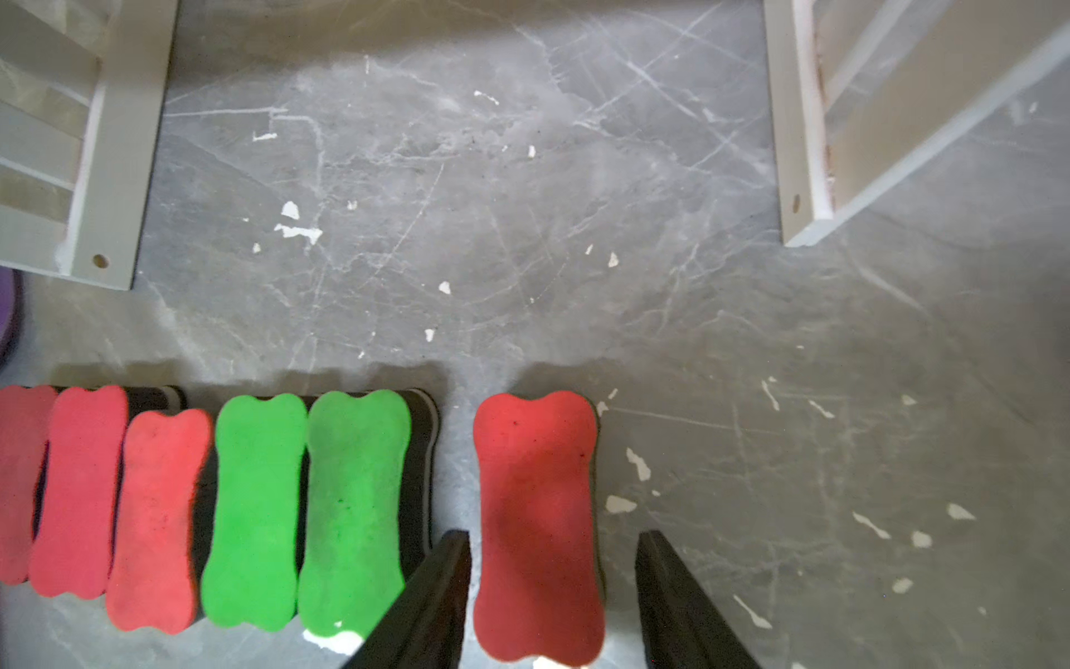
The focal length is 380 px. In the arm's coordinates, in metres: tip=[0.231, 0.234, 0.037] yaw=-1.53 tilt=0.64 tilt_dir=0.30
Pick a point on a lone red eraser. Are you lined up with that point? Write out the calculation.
Lone red eraser: pixel (538, 522)
Where the gripper would land if it went straight down: (556, 533)
Error right in the picture: about -0.005 m
Error up in the picture: about 0.003 m
Picture right, in the arm's axes = (cos(yaw), sin(yaw)) = (cos(-1.53), sin(-1.53)) = (0.041, -0.999)
Picture up, in the arm's axes = (-sin(yaw), cos(yaw)) = (0.999, 0.041)
Move = error right * picture right + error up * picture up = -0.005 * (0.041, -0.999) + 0.003 * (0.999, 0.041) = (0.003, 0.005) m
New position = tip + move = (0.231, 0.234) + (0.003, 0.005) = (0.234, 0.239) m
Distance to move = sqrt(0.003^2 + 0.005^2) = 0.006 m
Lined up (within 0.02 m)? 0.006 < 0.02, so yes
